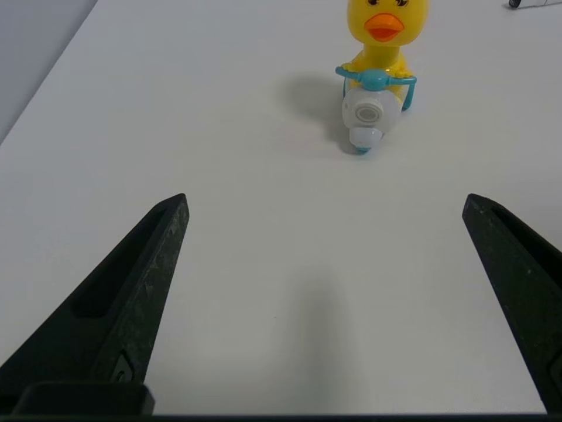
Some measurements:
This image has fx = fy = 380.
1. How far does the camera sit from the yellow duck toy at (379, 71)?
252 mm from the camera.
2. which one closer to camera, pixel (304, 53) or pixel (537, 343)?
The closer one is pixel (537, 343).
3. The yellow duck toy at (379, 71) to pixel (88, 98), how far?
The distance is about 267 mm.
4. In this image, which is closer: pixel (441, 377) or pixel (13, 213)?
Pretty sure it's pixel (441, 377).
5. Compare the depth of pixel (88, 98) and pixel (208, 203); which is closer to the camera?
Should be pixel (208, 203).
